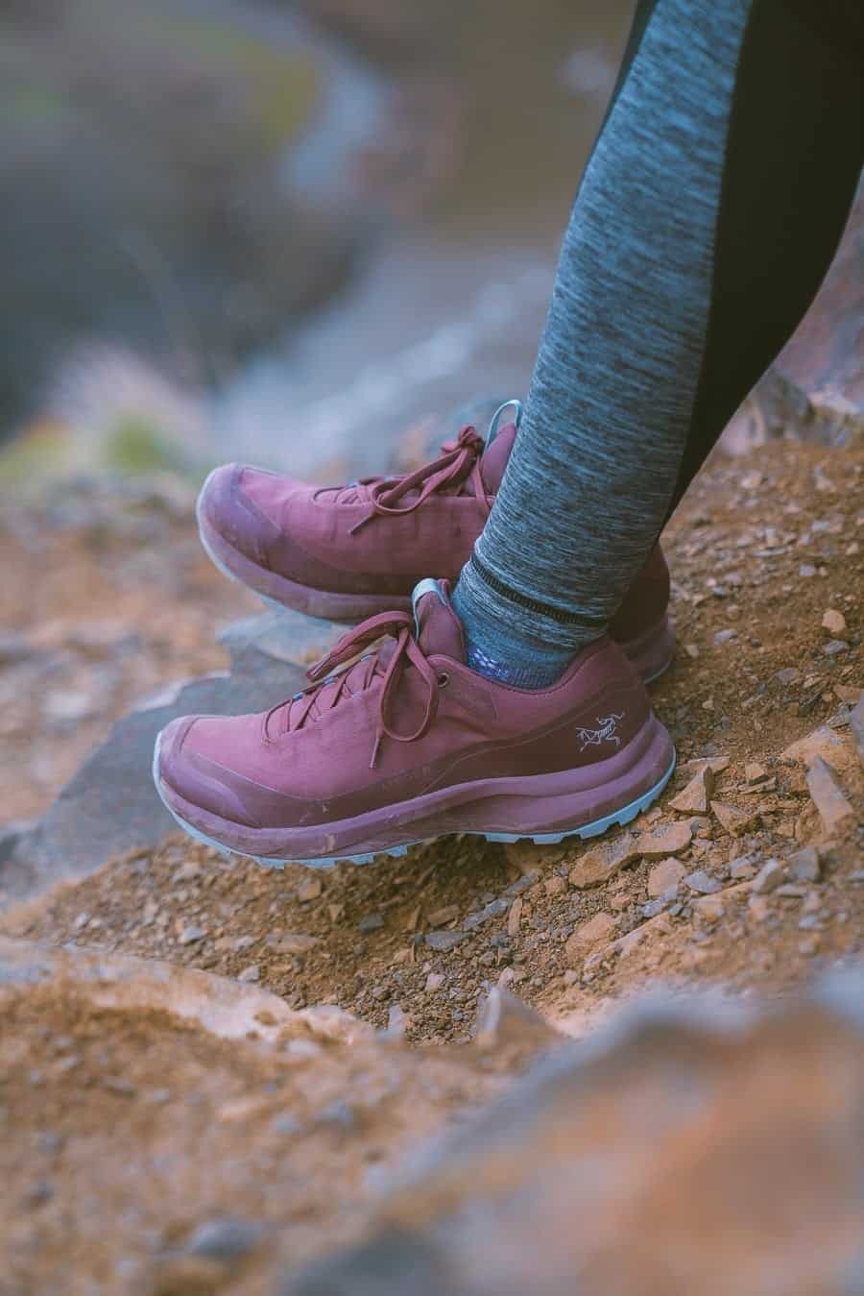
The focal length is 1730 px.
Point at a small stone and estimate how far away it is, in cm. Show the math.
Position in the image: (511, 1023)
Opposite edges: (477, 1014), (559, 1039)
Size in the image = √((559 - 477)² + (1039 - 1014)²) = 86 px
True size ≈ 3.8 cm
Depth = focal length × true size / size in the image = 1730 × 3.8 / 86 = 76.4 cm
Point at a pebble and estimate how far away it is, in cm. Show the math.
Position in the image: (225, 1239)
Opposite edges: (185, 1246), (263, 1232)
Size in the image = √((263 - 185)² + (1246 - 1232)²) = 79 px
True size ≈ 3.0 cm
Depth = focal length × true size / size in the image = 1730 × 3.0 / 79 = 65.7 cm
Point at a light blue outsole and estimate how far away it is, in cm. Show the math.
Position in the image: (406, 847)
Opposite edges: (192, 836), (651, 805)
Size in the image = √((651 - 192)² + (836 - 805)²) = 460 px
True size ≈ 25.8 cm
Depth = focal length × true size / size in the image = 1730 × 25.8 / 460 = 97.0 cm
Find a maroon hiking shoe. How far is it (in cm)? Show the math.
Position in the image: (419, 752)
Opposite edges: (155, 775), (663, 728)
Size in the image = √((663 - 155)² + (775 - 728)²) = 510 px
True size ≈ 28.6 cm
Depth = focal length × true size / size in the image = 1730 × 28.6 / 510 = 97.0 cm
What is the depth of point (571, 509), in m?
0.888
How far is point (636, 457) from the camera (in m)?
0.867
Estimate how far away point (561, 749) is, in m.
0.970
